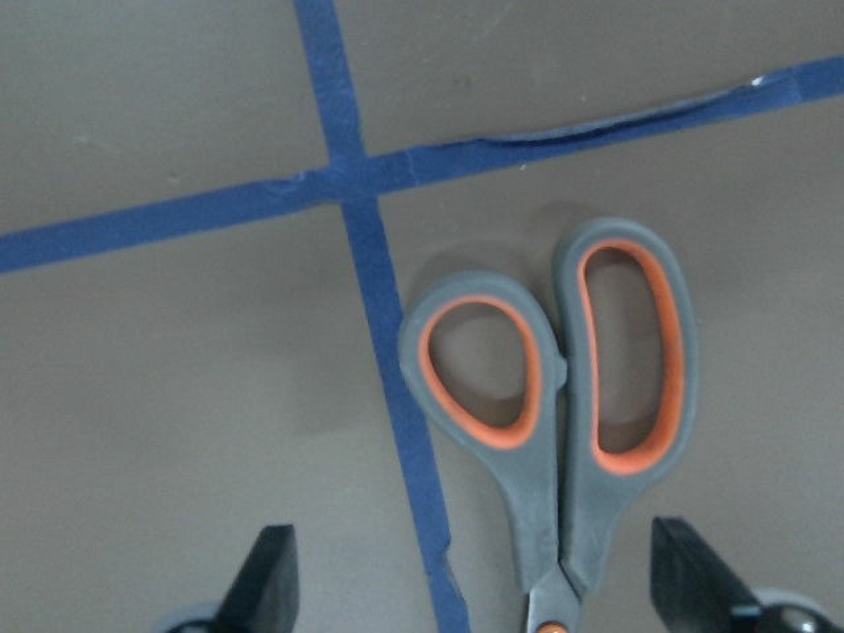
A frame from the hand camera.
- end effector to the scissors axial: 0.01 m.
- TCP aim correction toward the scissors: Right: 0.03 m, up: 0.00 m.
